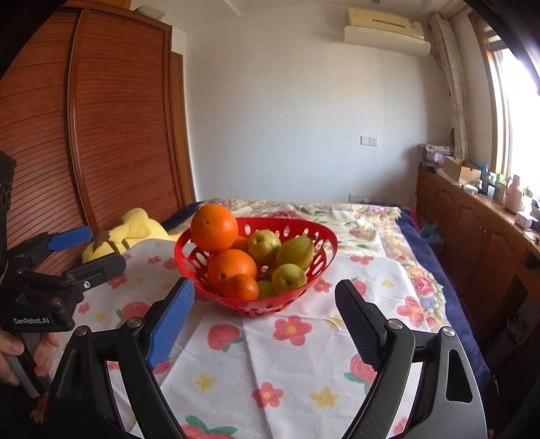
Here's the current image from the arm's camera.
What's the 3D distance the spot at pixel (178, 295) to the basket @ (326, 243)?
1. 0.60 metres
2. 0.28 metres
2
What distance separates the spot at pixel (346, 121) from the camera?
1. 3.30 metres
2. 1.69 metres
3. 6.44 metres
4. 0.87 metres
2
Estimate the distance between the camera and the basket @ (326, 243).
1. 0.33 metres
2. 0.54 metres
1
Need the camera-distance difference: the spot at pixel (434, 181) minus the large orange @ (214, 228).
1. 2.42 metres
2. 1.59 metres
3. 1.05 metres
3
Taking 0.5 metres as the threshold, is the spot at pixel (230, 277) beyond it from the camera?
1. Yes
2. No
2
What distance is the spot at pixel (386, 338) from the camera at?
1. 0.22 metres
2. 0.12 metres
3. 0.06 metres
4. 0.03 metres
3
